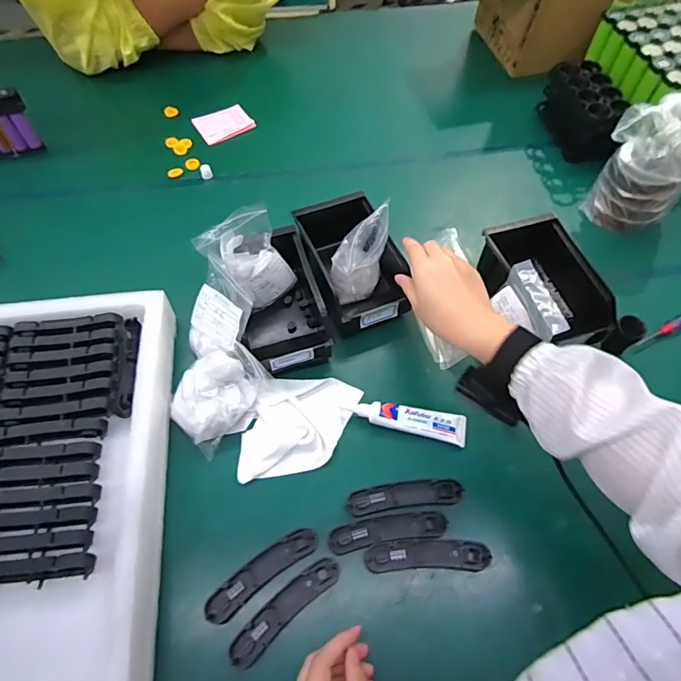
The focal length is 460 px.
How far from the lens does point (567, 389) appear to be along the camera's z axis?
1.245ft

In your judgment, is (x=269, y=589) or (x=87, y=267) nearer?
(x=269, y=589)

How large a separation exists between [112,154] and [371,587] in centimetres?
77.9

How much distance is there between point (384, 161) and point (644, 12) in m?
0.482

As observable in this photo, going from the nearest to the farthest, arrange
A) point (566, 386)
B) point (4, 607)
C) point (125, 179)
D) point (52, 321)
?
point (566, 386) → point (4, 607) → point (52, 321) → point (125, 179)

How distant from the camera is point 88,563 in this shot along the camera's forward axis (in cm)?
43.7

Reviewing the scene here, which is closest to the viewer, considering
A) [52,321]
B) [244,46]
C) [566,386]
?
[566,386]

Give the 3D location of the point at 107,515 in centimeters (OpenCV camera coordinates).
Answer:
(-23.4, 17.6, 46.2)

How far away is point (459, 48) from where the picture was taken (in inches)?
39.97

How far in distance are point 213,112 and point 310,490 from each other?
70.3 cm

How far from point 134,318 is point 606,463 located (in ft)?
1.726

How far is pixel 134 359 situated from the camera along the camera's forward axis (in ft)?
1.776

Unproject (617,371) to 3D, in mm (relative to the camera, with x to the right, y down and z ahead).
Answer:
(237, 26, 392)

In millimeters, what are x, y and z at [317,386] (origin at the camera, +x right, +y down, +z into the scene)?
(-28, 57, 561)

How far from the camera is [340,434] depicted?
534mm

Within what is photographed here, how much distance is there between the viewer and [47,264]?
62.3cm

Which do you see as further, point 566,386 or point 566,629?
point 566,629

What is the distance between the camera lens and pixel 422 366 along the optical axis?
0.633m

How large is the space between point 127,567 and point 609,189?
2.530ft

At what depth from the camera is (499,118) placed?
2.914 ft

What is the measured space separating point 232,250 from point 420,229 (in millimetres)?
307

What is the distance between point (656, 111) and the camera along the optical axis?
611 millimetres
